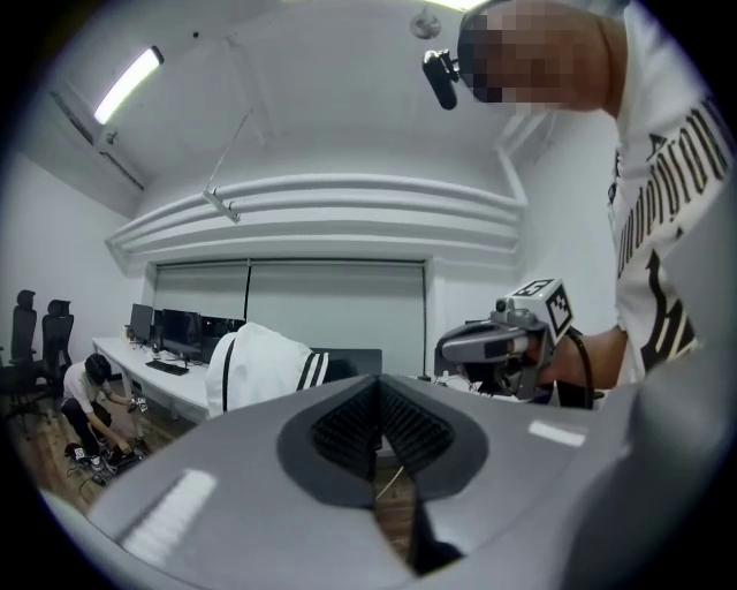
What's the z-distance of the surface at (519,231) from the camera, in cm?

141.4cm

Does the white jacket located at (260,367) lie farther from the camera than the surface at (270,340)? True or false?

False

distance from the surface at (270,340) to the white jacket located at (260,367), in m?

0.060m

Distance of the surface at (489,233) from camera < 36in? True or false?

False

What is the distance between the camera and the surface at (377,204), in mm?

1110mm

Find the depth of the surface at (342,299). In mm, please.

1570mm

